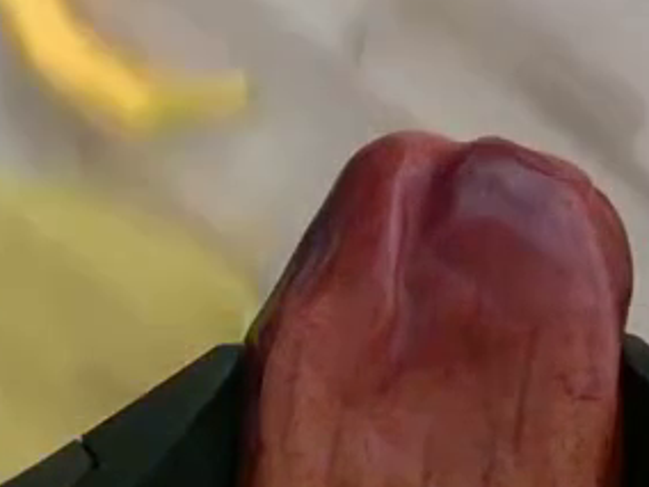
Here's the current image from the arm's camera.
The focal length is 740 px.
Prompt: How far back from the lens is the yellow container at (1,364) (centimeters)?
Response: 33.0 cm

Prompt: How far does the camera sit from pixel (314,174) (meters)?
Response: 0.309 m

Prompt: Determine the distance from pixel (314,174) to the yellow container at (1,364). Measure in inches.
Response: 6.3 in

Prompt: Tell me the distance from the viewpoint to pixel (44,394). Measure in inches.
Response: 13.0 in

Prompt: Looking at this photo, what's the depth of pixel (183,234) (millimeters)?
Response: 317 mm

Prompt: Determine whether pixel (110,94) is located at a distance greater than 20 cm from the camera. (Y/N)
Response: Y

